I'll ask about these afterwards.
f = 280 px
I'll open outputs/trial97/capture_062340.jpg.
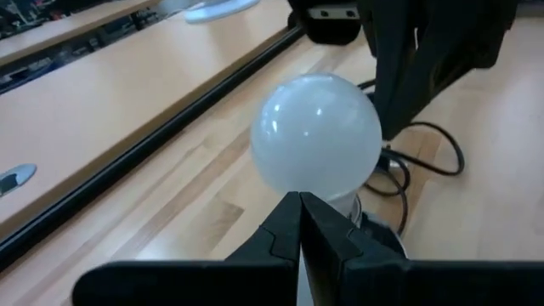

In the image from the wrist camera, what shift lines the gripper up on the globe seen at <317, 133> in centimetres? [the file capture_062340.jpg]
0.7cm right, 2.7cm up
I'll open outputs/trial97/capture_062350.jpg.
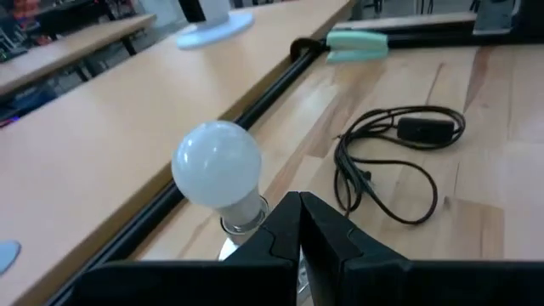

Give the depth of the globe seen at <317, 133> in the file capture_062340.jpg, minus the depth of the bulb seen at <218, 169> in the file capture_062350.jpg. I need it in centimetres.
-6.6cm
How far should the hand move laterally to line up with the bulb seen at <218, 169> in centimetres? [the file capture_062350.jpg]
4.6cm left
